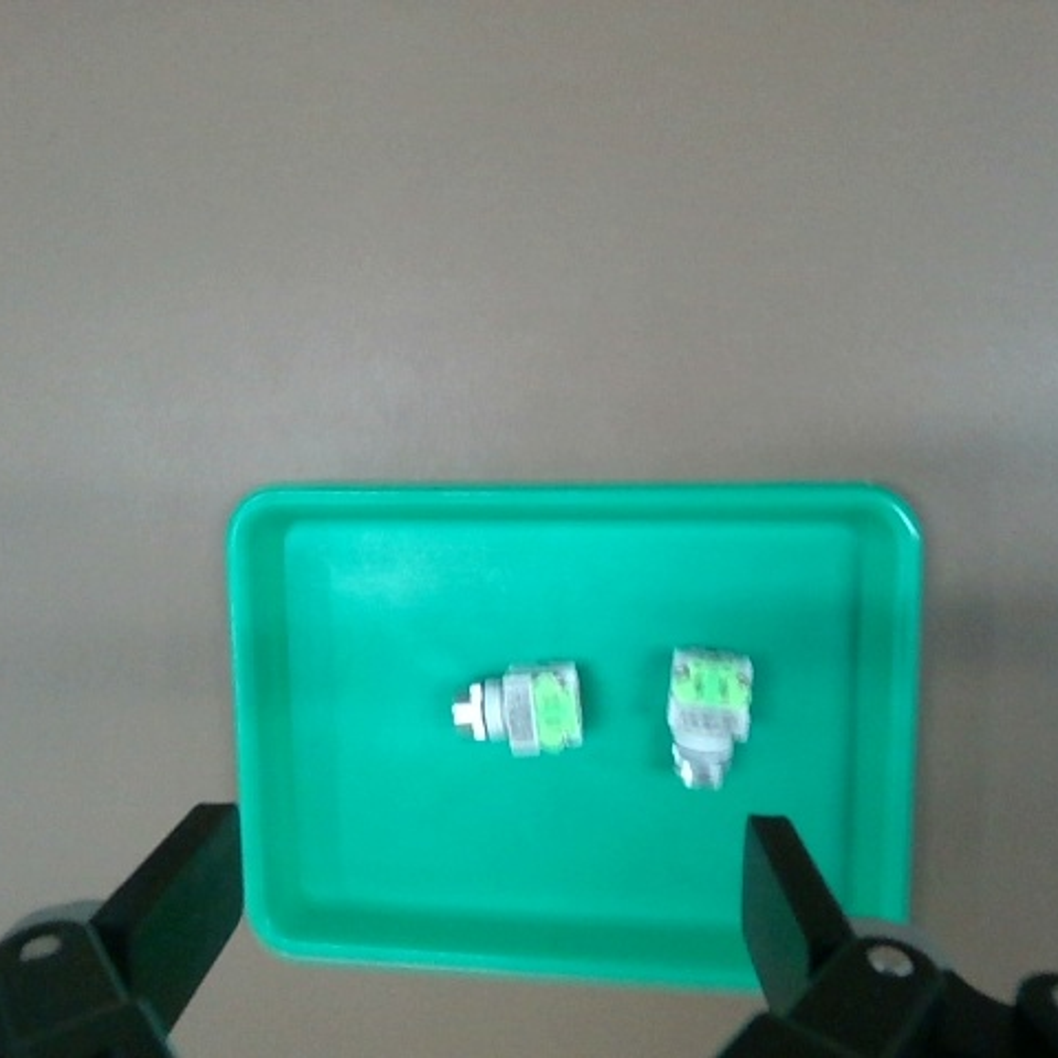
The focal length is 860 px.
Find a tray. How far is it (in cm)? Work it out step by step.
Location: (408, 596)
Opposite edges: (236, 738), (915, 738)
Size in pixels = 915 - 236 = 679 px
Physical size ≈ 34.1 cm
Depth = focal length * physical size / size in pixels = 860 * 34.1 / 679 = 43.2 cm
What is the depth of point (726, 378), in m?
0.421
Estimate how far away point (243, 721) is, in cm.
44.7
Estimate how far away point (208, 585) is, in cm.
46.1
